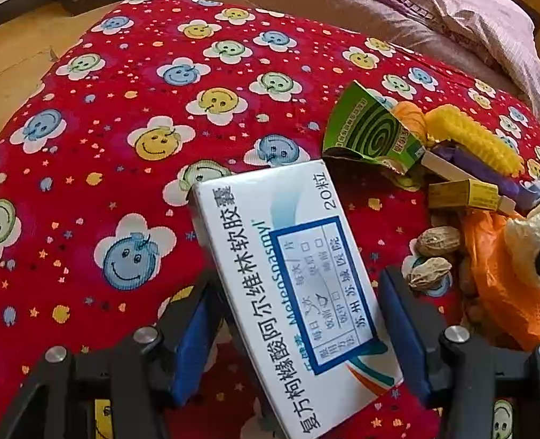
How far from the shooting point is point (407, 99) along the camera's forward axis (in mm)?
266

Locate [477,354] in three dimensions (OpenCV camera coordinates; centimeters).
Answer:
(5.0, 3.6, 6.5)

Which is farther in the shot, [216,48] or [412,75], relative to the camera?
[412,75]

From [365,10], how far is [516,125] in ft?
2.194

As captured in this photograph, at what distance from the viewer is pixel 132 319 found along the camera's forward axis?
0.434 feet

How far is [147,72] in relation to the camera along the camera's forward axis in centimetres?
21.8

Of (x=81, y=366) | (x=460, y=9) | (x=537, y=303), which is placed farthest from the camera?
(x=460, y=9)

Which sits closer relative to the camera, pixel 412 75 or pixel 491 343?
pixel 491 343

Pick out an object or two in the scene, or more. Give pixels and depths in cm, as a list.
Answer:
- desk [60, 165]: 16.1 cm
- white medicine box [292, 288]: 9.8 cm

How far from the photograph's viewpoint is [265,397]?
89mm

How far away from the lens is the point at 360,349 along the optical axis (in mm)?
101

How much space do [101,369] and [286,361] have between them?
0.174ft

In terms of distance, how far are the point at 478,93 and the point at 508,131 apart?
0.221ft

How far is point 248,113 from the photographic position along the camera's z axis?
213 mm

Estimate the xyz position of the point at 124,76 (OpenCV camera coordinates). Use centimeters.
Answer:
(-11.1, -10.2, 21.1)

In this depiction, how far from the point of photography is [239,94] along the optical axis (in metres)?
0.223

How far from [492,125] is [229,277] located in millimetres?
333

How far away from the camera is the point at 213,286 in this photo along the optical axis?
106mm
